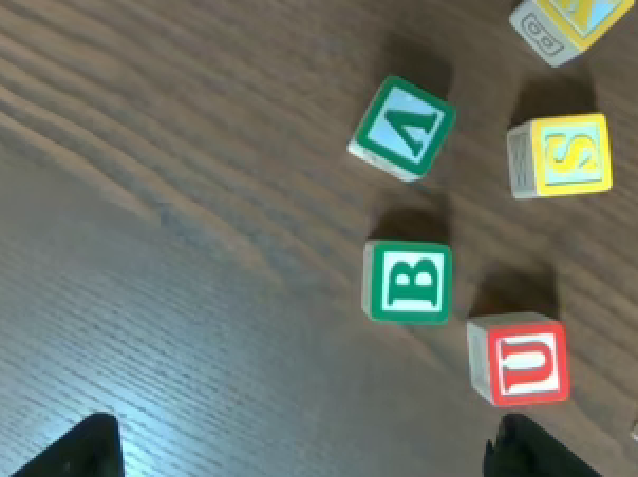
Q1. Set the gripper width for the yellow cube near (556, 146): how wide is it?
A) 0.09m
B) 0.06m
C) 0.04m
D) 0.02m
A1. C

